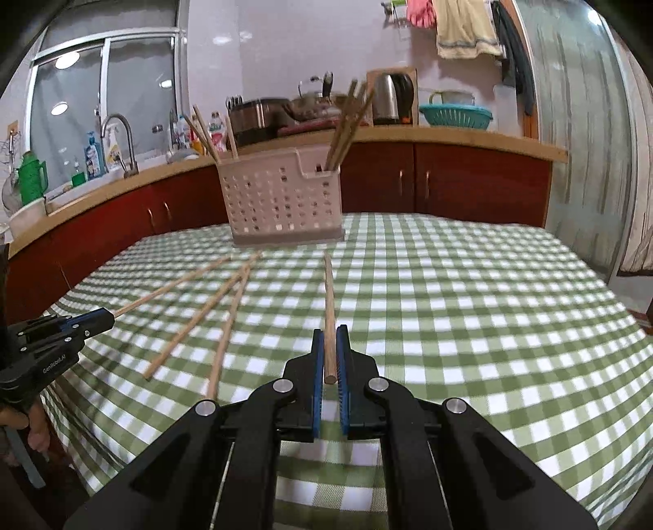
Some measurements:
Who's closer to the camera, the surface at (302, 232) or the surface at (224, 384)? surface at (224, 384)
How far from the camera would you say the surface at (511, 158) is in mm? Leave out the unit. 434
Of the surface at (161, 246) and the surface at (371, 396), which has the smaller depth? surface at (371, 396)
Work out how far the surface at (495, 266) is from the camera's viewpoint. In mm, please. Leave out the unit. 276
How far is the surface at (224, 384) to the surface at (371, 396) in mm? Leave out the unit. 136
